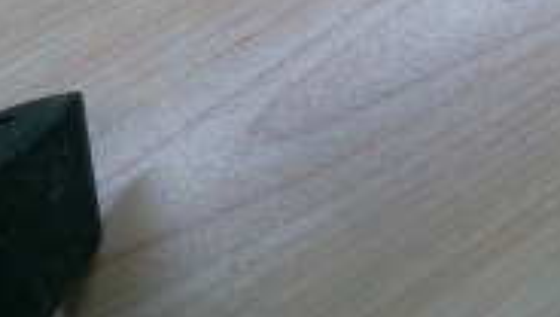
Looking at this photo, what's the depth of pixel 232,41? Tell me briefly. 11.3 centimetres.
What is the true 3D distance from pixel 378,4 to pixel 318,96? Answer in a sentence. It comes to 2.0 centimetres.
What's the depth of pixel 445,111 in this frame? Tell me briefly. Close to 10.5 centimetres.
